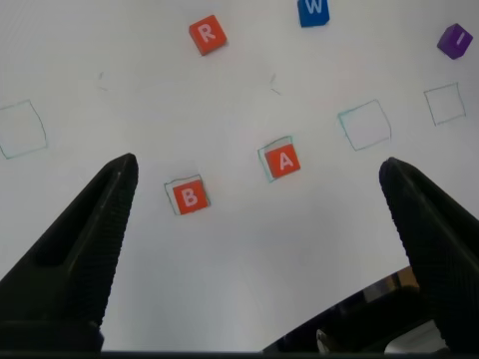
(1) the purple block, width
(Unit: cm) Answer in JSON.
Solution: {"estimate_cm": 3.5}
(2) Find the depth of the purple block. (Unit: cm) Answer in JSON.
Solution: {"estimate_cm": 39.3}
